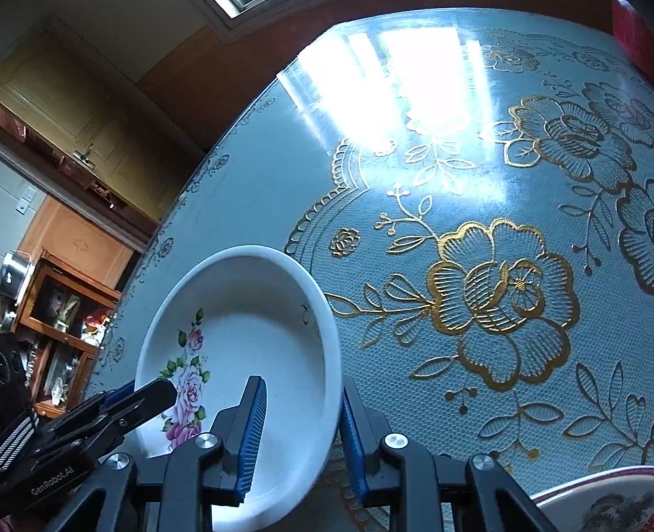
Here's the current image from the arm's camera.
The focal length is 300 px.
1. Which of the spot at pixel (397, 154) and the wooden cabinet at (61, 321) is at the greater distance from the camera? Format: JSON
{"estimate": "wooden cabinet at (61, 321)"}
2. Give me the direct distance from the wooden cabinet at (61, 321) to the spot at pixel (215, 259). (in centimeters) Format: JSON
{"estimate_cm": 204.9}
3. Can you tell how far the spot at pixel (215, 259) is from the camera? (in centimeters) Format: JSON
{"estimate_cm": 16.7}
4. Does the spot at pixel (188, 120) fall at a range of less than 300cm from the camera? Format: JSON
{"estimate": true}
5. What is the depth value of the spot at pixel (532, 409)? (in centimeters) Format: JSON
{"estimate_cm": 9.9}
